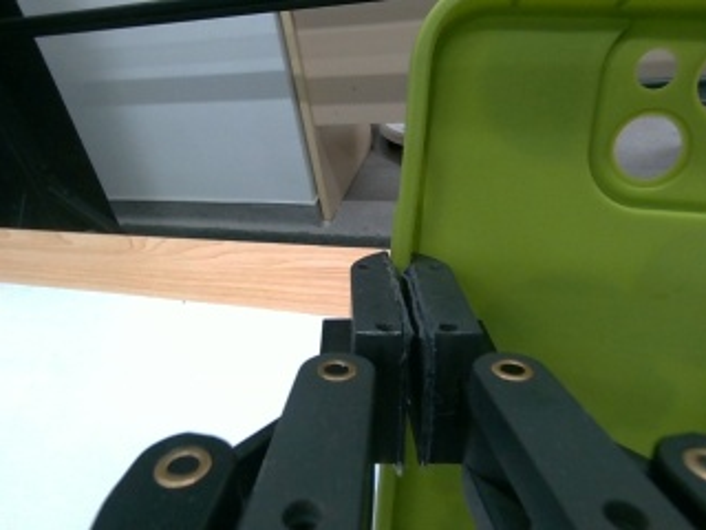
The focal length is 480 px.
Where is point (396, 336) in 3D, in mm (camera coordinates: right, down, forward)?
(7, 11, 75)

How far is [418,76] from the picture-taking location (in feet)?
0.307

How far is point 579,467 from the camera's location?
50mm

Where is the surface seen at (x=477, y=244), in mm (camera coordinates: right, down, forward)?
(28, -5, 109)

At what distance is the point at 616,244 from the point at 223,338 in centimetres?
22.7

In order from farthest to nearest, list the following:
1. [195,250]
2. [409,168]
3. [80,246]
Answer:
[80,246] > [195,250] > [409,168]

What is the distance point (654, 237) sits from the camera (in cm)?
10.4

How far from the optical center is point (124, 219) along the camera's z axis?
1.689 m

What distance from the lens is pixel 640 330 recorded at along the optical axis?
108 millimetres

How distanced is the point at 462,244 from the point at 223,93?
1397mm

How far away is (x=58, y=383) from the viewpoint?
272 millimetres

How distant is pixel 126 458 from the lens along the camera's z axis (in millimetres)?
226

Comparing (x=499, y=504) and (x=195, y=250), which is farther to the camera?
(x=195, y=250)

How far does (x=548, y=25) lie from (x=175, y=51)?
4.723ft

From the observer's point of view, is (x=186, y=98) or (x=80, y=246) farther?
(x=186, y=98)

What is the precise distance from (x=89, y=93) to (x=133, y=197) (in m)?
0.371

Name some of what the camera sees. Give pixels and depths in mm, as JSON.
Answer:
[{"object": "lime-green phone case", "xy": [596, 241], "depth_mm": 106}]

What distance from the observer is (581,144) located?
3.97 inches
